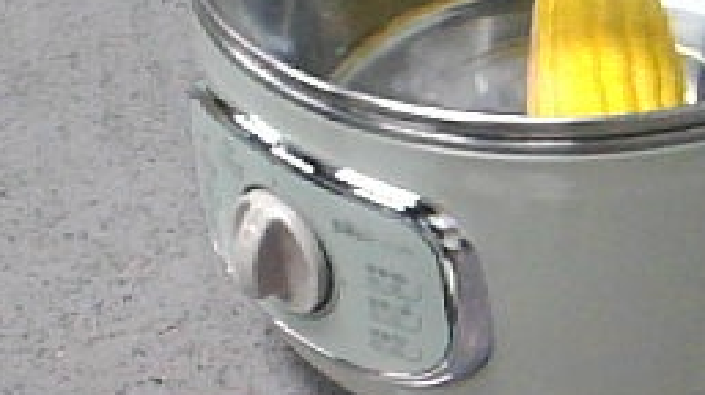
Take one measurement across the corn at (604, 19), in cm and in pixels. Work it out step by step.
Actual span ≈ 4.5 cm
Opposite edges: (533, 19), (667, 19)
Span in pixels = 667 − 533 = 134 px
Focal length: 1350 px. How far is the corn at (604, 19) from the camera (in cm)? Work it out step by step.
Distance from the camera = focal length × actual span / span in pixels = 1350 × 4.5 / 134 = 45.3 cm
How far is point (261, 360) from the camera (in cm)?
48.3
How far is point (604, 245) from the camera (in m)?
0.35
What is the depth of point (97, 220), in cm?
54.6
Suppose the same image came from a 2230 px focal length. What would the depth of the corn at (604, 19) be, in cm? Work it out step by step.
Distance from the camera = focal length × actual span / span in pixels = 2230 × 4.5 / 134 = 74.9 cm
